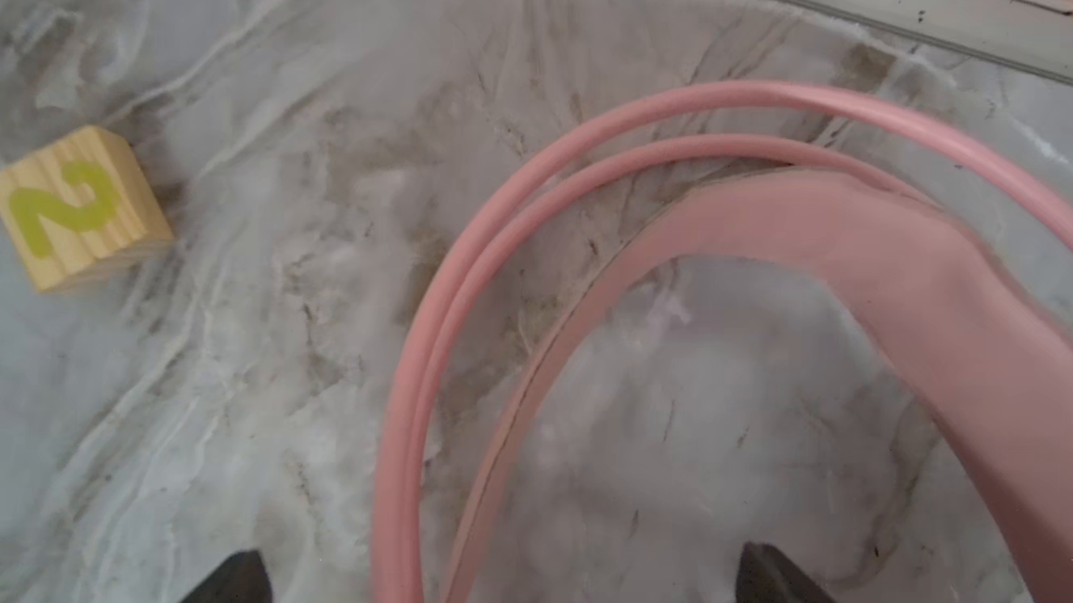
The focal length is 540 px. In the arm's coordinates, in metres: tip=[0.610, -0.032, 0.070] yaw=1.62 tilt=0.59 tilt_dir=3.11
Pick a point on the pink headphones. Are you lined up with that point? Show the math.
Pink headphones: pixel (1031, 415)
Where the gripper would land: (491, 508)
Gap right in the image ≈ 0.112 m
Gap up in the image ≈ 0.025 m
Image right, in the arm's axes = (cos(yaw), sin(yaw)) = (cos(1.62), sin(1.62)) = (-0.049, 0.999)
Image up, in the arm's axes = (-sin(yaw), cos(yaw)) = (-0.999, -0.049)
Move = gap right × image right + gap up × image up = 0.112 × (-0.049, 0.999) + 0.025 × (-0.999, -0.049) = (-0.030, 0.111) m
New position = tip + move = (0.610, -0.032) + (-0.030, 0.111) = (0.580, 0.079) m
Length of the move = √((-0.030)² + 0.111²) = 0.115 m
Lined up (within 0.02 m)? 0.115 ≥ 0.02, so no
